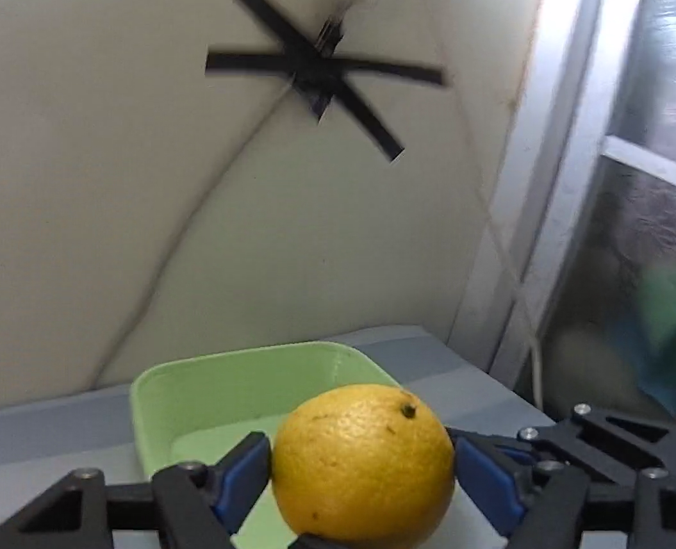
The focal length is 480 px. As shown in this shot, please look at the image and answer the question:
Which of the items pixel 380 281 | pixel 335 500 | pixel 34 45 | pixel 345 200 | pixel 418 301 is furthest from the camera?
pixel 418 301

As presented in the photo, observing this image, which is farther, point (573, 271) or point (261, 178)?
point (573, 271)

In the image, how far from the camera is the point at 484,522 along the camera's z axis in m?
0.283

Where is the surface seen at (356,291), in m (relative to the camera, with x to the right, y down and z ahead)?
(0.017, 0.016, 0.448)

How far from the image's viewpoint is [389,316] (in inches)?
19.17

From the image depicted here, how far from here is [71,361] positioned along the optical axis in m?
0.317

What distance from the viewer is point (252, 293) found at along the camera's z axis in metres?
0.385

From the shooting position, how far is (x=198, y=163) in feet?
1.026

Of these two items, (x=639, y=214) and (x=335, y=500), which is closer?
(x=335, y=500)

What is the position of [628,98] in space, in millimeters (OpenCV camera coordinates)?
(296, -194, 409)

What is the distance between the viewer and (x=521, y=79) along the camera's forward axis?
0.436m

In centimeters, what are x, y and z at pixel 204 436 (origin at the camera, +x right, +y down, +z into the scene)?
(-9.5, 11.0, 31.0)

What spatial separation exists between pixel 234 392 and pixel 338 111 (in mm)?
221

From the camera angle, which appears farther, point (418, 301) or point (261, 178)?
point (418, 301)

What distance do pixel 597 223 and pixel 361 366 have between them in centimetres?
31.1

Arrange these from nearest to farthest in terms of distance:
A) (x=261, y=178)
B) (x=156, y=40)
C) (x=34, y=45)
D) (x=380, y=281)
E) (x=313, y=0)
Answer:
(x=34, y=45) → (x=156, y=40) → (x=313, y=0) → (x=261, y=178) → (x=380, y=281)

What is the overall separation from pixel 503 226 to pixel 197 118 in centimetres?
35.7

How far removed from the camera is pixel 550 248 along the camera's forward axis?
0.506m

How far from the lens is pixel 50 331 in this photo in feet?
0.977

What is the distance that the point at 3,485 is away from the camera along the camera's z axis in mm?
243

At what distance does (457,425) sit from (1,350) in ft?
1.204

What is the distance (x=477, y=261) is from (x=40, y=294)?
0.436 m

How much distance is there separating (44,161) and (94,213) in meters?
0.051
